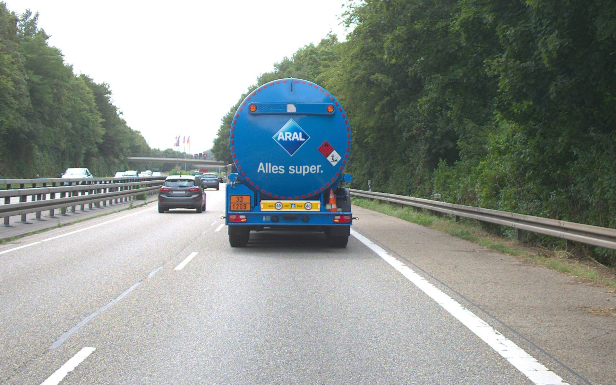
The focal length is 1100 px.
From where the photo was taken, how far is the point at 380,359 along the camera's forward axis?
9.12m

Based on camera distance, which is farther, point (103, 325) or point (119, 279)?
point (119, 279)

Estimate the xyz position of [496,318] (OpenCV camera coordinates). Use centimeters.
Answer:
(206, 139, 1187)

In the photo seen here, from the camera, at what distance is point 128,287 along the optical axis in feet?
47.9

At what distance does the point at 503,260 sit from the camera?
20082 mm

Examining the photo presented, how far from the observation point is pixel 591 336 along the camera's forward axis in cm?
1054

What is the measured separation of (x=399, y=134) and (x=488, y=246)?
41.9 metres

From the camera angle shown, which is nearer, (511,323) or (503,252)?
(511,323)

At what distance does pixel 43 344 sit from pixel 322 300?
14.2ft

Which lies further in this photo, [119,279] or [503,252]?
[503,252]

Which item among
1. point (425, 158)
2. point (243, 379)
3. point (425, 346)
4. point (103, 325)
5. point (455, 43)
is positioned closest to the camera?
point (243, 379)

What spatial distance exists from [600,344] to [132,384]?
14.7ft

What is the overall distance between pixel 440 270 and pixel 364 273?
134 cm

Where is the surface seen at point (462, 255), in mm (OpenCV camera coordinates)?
(2968, 1260, 20837)

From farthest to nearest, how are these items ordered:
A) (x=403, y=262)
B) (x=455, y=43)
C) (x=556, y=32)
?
(x=455, y=43), (x=556, y=32), (x=403, y=262)

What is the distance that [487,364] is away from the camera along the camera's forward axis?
29.2 ft

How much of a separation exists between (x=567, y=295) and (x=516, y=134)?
2295cm

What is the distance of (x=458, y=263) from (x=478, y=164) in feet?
88.8

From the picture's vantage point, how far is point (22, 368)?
8501mm

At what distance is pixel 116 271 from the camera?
1696 centimetres

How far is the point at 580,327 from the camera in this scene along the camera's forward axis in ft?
36.3

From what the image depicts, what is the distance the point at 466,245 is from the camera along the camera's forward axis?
78.9 feet

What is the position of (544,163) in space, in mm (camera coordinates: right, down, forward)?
(6879, -729, 31703)
